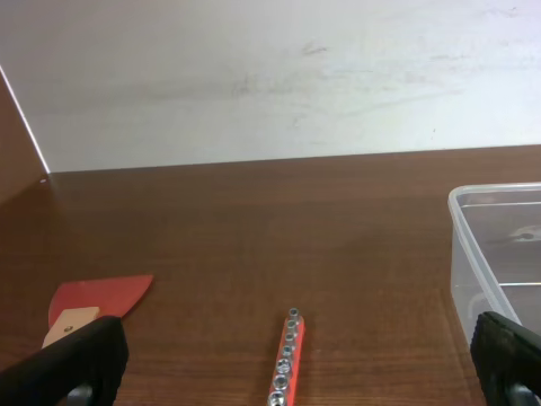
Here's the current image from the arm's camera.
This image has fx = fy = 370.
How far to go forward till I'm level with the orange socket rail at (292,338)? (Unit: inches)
I'd say 5.4 in.
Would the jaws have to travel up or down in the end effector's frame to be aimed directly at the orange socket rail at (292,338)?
It's down in the gripper's frame.
